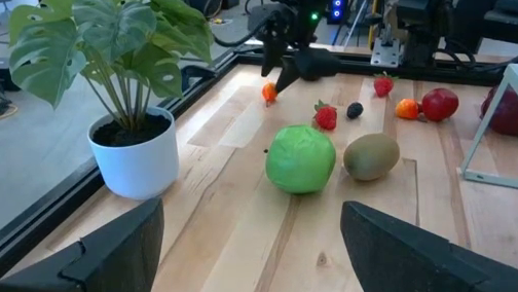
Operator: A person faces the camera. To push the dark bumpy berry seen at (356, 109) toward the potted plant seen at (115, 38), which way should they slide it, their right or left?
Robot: Right
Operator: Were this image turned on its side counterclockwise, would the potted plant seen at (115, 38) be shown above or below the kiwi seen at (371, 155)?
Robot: Below
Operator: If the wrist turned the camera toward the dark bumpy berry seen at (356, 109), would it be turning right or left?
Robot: Right
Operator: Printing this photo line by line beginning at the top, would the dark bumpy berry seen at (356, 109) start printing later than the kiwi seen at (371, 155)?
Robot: No
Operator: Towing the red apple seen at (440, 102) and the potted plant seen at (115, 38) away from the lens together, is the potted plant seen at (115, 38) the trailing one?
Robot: Yes
